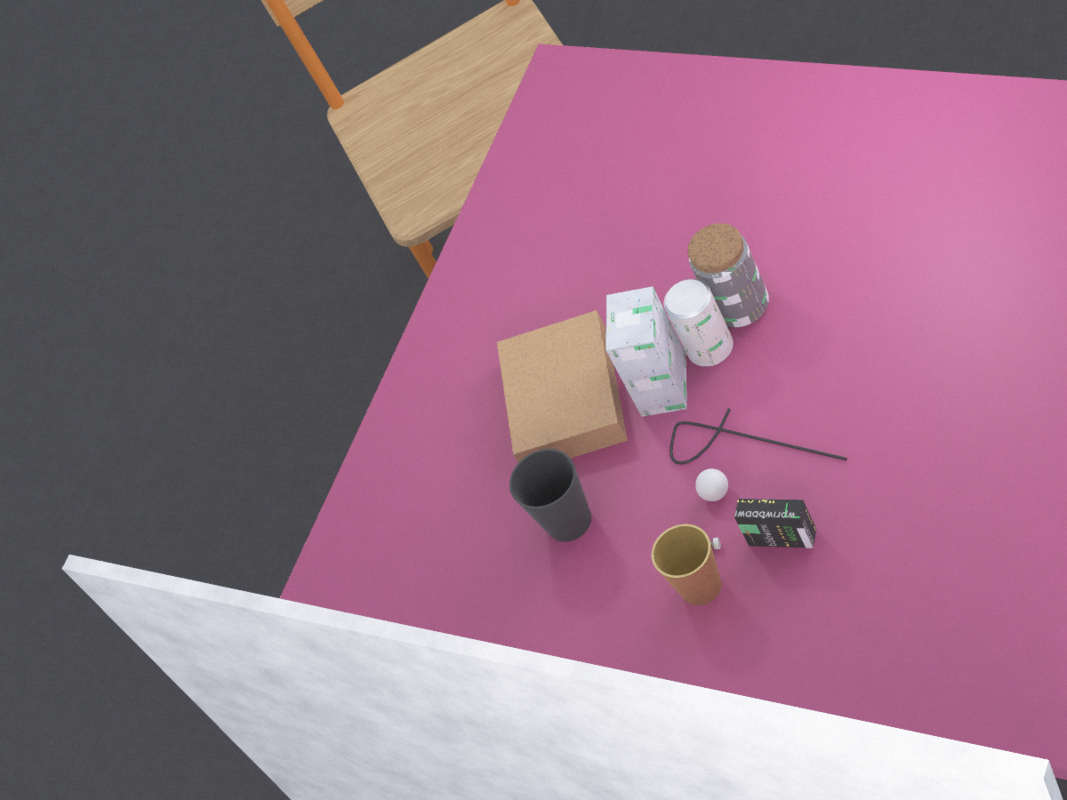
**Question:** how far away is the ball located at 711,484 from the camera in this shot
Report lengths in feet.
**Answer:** 9.8

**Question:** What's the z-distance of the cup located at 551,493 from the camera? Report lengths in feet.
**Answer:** 10.1

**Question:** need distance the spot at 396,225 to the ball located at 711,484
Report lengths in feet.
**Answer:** 4.1

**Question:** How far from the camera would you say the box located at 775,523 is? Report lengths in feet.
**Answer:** 9.5

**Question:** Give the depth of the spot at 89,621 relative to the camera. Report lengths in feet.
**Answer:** 14.4

